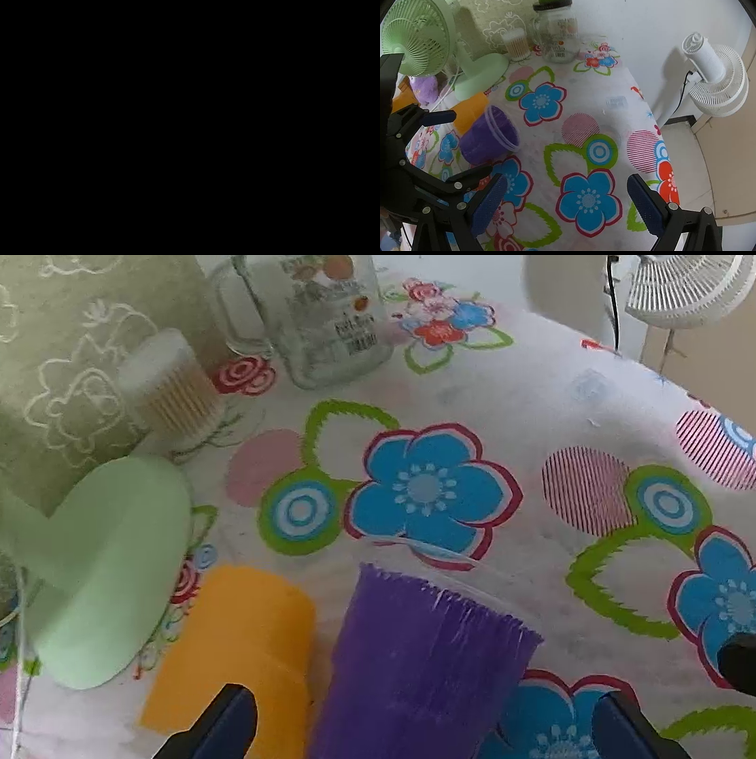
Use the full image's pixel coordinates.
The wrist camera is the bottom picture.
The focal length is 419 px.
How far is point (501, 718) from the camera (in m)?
0.162
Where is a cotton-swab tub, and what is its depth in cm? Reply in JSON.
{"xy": [173, 388], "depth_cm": 21.7}
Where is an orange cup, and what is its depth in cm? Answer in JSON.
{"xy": [241, 653], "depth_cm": 13.2}
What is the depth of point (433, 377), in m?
0.251
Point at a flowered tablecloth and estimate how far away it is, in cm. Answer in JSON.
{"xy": [622, 422], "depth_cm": 21.6}
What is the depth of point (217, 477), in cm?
24.3
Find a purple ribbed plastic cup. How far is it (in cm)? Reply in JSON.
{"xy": [419, 694], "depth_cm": 11.5}
